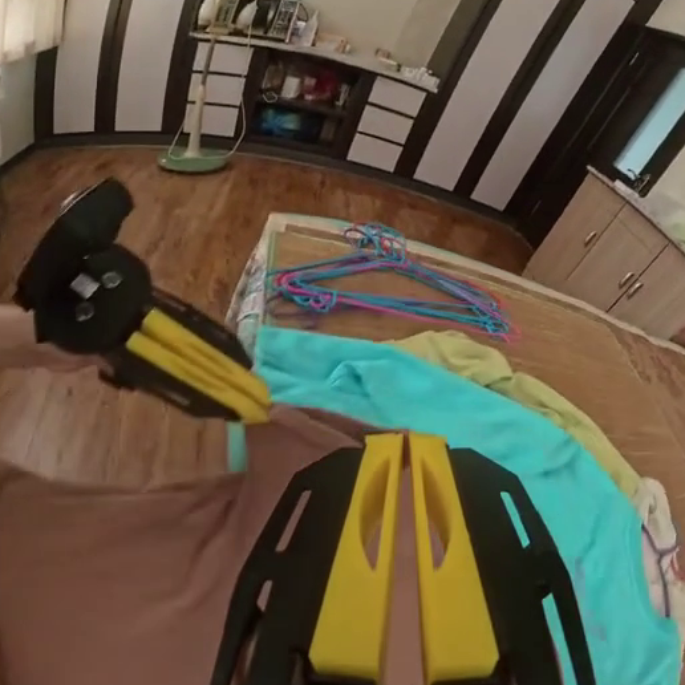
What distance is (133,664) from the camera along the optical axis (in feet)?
0.651

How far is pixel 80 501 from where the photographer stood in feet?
0.951

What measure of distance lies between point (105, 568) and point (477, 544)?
0.336m

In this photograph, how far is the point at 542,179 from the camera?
276.9 centimetres

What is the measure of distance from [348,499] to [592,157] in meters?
3.351

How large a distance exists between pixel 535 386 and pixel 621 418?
13.17 inches

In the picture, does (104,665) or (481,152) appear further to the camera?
(481,152)

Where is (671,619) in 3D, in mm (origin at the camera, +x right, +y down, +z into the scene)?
(495, 387, 296)

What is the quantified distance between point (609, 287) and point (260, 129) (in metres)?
2.596

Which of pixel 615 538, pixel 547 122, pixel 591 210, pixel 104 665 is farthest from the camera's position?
pixel 547 122

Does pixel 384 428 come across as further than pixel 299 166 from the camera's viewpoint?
No

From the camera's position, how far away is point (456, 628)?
1.97 inches

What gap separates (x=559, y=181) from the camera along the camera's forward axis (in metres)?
2.648

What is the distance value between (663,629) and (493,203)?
10.742 feet

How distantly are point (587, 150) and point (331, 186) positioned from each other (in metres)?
2.022

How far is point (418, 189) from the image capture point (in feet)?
9.595

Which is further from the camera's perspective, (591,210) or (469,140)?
(469,140)

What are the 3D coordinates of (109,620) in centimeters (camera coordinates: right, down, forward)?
(-20.9, 21.1, 21.8)

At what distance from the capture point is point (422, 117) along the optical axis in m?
2.561

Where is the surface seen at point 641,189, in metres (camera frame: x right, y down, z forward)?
(1.881, -1.165, 1.891)

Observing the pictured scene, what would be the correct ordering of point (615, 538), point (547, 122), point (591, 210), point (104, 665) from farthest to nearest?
point (547, 122)
point (591, 210)
point (615, 538)
point (104, 665)

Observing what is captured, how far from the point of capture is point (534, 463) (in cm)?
45.1

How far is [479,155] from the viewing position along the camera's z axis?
2739 mm
